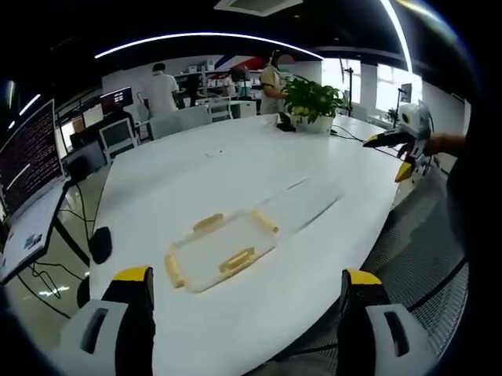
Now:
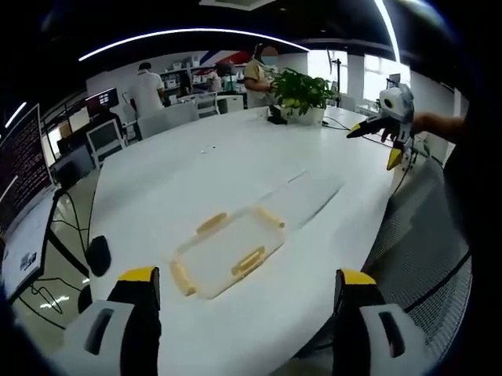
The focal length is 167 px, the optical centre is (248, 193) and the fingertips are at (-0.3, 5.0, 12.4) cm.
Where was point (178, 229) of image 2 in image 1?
[177, 225]
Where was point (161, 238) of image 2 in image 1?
[161, 233]
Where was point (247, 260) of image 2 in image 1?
[235, 259]
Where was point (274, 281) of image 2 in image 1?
[261, 282]
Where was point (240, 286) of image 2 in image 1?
[228, 283]
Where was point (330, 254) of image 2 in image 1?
[322, 260]
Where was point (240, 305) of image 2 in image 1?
[225, 302]
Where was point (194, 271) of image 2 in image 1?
[186, 266]
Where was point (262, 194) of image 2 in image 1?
[261, 199]
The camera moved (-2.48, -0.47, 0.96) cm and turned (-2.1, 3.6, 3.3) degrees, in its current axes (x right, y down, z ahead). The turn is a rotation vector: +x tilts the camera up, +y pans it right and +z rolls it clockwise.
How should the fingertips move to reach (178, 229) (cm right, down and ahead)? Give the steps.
Match in image 1: (177, 225)
Lens distortion: small
Without the rotation = (177, 225) rotated by (2.1, -3.6, -3.3) degrees = (167, 224)
Parallax in x = 167 - 178 = -11 px
Pixels from centre = 167 - 248 = -81 px
Depth = (focal length * move right - pixels from centre * move ahead) / parallax = (167 * (-2.48) - (-81) * 0.96) / (-11) = (-414.16 - (-77.76)) / (-11) = -336.4 / (-11) = 30.6 cm
Right of the camera ≈ -13.9 cm
Down from the camera ≈ 7.0 cm
From the fingertips = (right, down, depth) - fingertips = (-13.9, 7.0, 30.6) - (-0.3, 5.0, 12.4) = (-13.6, 2.0, 18.2) cm
Between the fingers? no
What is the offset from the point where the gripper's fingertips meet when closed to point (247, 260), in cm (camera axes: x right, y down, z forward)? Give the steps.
Match in image 1: (235, 259)
Lens distortion: small
Without the rotation = (235, 259) rotated by (2.1, -3.6, -3.3) degrees = (228, 253)
Parallax in x = 228 - 247 = -19 px
Pixels from centre = 228 - 248 = -20 px
Depth = (focal length * move right - pixels from centre * move ahead) / parallax = (167 * (-2.48) - (-20) * 0.96) / (-19) = (-414.16 - (-19.2)) / (-19) = -394.96 / (-19) = 20.8 cm
Right of the camera ≈ -0.1 cm
Down from the camera ≈ 8.8 cm
From the fingertips = (right, down, depth) - fingertips = (-0.1, 8.8, 20.8) - (-0.3, 5.0, 12.4) = (0.2, 3.8, 8.4) cm
Between the fingers? no
